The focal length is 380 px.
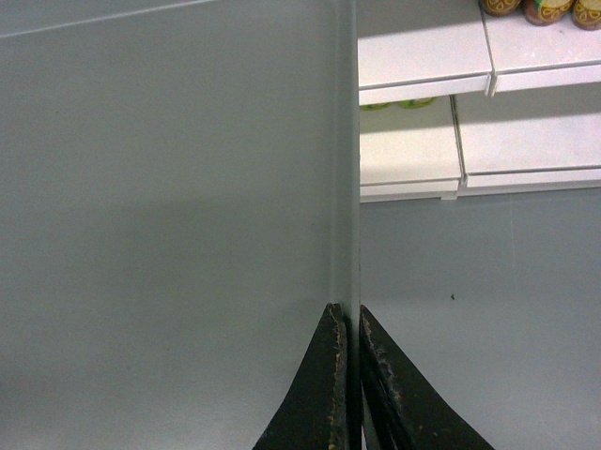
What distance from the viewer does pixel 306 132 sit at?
138mm

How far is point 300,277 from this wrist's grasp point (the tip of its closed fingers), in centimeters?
2.1

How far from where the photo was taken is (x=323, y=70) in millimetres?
147

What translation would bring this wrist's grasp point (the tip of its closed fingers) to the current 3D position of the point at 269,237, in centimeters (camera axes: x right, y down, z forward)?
(-2.2, -2.1, 2.2)

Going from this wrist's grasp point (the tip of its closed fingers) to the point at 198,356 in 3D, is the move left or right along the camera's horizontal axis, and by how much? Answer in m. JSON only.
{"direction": "left", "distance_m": 0.042}

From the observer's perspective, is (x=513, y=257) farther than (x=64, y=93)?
Yes

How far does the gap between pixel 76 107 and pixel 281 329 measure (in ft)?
0.459

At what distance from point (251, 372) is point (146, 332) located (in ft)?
0.124

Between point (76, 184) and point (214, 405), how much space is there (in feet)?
0.343

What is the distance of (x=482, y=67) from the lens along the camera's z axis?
654 millimetres

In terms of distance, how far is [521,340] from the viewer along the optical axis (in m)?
0.814

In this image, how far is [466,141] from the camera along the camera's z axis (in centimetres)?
88.5

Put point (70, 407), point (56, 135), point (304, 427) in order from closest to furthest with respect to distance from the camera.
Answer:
point (304, 427), point (70, 407), point (56, 135)

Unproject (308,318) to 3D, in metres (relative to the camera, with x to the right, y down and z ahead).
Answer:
(0.000, 0.026, 0.110)

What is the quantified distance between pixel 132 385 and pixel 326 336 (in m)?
0.068

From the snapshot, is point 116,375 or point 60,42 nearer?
point 116,375

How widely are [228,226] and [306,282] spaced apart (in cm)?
3.4

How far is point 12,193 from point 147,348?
98 millimetres

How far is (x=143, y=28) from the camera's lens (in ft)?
0.584

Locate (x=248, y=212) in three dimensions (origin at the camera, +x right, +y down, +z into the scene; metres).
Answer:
(-0.021, -0.006, 0.129)

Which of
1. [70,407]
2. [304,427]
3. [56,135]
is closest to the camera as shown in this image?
[304,427]

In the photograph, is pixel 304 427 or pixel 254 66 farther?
pixel 254 66

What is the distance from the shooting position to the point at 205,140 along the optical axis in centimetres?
14.5

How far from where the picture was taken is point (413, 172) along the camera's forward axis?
907mm

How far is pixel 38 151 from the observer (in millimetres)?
162

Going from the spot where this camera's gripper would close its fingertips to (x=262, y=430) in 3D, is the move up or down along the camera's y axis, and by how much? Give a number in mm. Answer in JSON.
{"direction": "down", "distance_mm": 31}

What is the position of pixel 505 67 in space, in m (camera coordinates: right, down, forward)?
(0.338, -0.281, 0.645)
